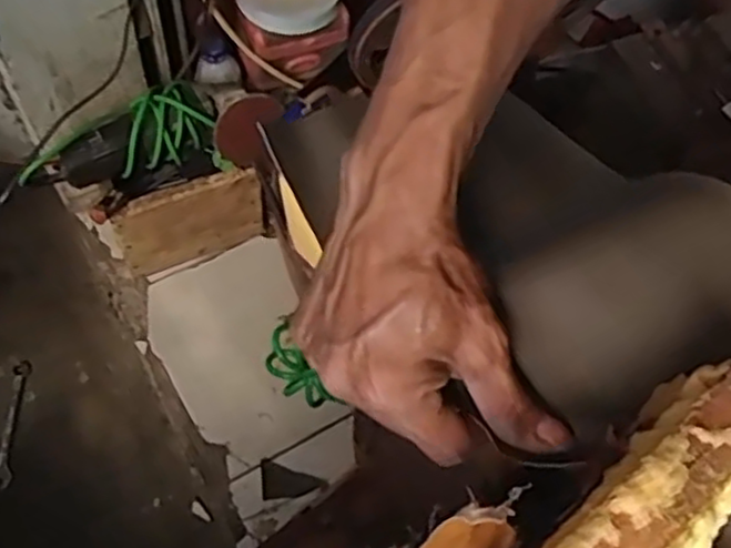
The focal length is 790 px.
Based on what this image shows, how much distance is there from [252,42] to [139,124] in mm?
174

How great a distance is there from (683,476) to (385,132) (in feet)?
0.588

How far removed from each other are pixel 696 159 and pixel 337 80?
0.428m

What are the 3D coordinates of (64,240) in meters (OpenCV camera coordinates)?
(-0.424, -0.048, 1.094)

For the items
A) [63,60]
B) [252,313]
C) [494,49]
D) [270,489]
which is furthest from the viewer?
[252,313]

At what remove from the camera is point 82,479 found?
0.968 m

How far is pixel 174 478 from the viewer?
981 millimetres

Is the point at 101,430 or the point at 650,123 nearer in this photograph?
the point at 650,123

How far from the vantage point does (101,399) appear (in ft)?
3.332

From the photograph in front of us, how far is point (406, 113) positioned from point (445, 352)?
10.3 cm

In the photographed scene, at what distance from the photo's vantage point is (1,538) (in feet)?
3.015

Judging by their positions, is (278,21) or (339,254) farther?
(278,21)

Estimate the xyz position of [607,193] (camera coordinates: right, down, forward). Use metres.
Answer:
(0.125, -0.042, 0.410)

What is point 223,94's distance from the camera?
0.955m

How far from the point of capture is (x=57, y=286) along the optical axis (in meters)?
1.069

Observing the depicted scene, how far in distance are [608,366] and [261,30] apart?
2.348 ft

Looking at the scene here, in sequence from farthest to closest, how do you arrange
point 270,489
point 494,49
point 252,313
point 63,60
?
point 252,313 > point 270,489 > point 63,60 > point 494,49

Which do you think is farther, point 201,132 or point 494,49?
point 201,132

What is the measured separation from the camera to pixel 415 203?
1.096 ft

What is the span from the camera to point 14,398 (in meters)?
0.992

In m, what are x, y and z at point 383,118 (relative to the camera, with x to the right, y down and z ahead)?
(0.008, -0.068, 0.341)

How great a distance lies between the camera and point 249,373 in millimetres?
1038

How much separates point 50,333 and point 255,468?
1.087ft
